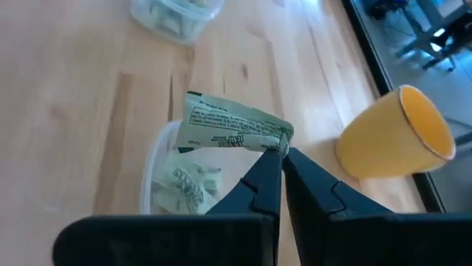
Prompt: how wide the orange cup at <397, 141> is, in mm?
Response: It measures about 79 millimetres.

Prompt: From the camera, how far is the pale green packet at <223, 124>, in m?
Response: About 0.115 metres from the camera.

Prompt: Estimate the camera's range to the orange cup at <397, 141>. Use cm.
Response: About 25.6 centimetres.

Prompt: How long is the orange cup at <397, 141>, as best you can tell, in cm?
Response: I'd guess 12.1 centimetres.

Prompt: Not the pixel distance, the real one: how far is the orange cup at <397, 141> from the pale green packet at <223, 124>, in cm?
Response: Approximately 20.4 centimetres.

